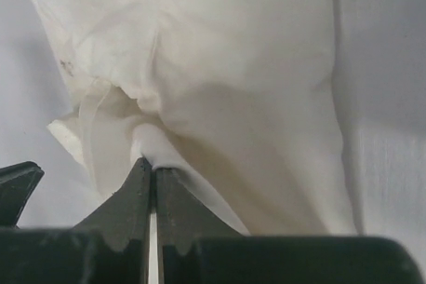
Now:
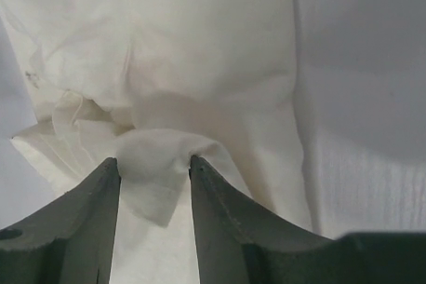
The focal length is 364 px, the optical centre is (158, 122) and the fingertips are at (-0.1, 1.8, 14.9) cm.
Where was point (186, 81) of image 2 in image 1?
[214, 67]
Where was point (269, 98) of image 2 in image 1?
[304, 83]
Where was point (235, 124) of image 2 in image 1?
[268, 110]
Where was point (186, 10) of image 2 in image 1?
out of view
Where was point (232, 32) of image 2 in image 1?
[263, 13]
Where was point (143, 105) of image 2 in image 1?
[169, 92]
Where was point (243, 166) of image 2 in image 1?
[278, 155]
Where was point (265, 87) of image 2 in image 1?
[300, 71]
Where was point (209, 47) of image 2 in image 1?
[238, 30]
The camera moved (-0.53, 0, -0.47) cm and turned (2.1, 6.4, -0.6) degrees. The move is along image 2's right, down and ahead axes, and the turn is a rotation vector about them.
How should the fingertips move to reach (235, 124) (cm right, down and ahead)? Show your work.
Same point in image 1: (268, 110)
Lens distortion: small
With the camera's turn undone = (268, 110) rotated by (-2.1, -6.4, 0.6) degrees = (225, 124)
Shift in x = 225 - 235 = -10 px
Pixels from centre = 225 - 158 = 67 px
Depth = (focal length * move right - pixels from centre * move ahead) / shift = (364 * (-0.53) - 67 * (-0.47)) / (-10) = (-192.92 - (-31.49)) / (-10) = -161.43 / (-10) = 16.1 cm
Right of the camera = (x - centre x) * depth / focal length = (235 - 158) * 16.1 / 364 = 3.4 cm
Down from the camera = (y - centre y) * depth / focal length = (124 - 122) * 16.1 / 364 = 0.1 cm
From the fingertips = (right, down, depth) - fingertips = (3.4, 0.1, 16.1) - (-0.1, 1.8, 14.9) = (3.5, -1.7, 1.2) cm
If I closed now, would that point be between the fingertips? no
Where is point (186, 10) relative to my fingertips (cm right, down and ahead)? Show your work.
Same point in image 1: out of view, so can't triangulate
Depth by eye: about 16.0 cm
Right of the camera = (x - centre x) * depth / focal length = (186 - 158) * 16.0 / 364 = 1.2 cm
Down from the camera = (y - centre y) * depth / focal length = (10 - 122) * 16.0 / 364 = -4.9 cm
From the fingertips = (right, down, depth) - fingertips = (1.2, -4.9, 16.0) - (-0.1, 1.8, 14.9) = (1.3, -6.7, 1.1) cm
If I closed now, would that point be between the fingertips? no
